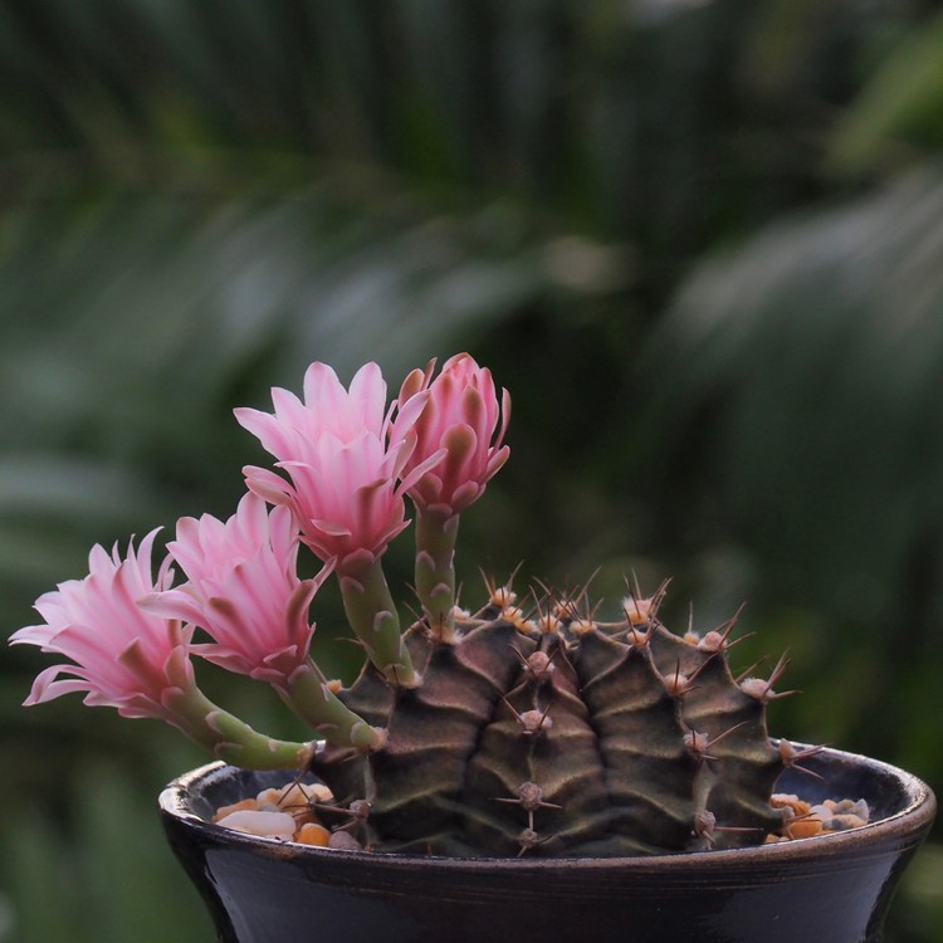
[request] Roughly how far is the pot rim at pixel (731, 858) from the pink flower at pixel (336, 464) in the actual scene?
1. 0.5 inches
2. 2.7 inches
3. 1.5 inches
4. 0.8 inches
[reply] 2. 2.7 inches
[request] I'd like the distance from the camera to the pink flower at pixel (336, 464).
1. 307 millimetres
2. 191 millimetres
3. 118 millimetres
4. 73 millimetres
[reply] 1. 307 millimetres
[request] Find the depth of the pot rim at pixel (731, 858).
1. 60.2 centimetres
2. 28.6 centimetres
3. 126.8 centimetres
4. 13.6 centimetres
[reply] 2. 28.6 centimetres
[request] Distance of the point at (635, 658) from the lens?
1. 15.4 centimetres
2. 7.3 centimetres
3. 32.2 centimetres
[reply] 3. 32.2 centimetres
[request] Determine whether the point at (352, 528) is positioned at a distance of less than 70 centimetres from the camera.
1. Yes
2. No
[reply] 1. Yes
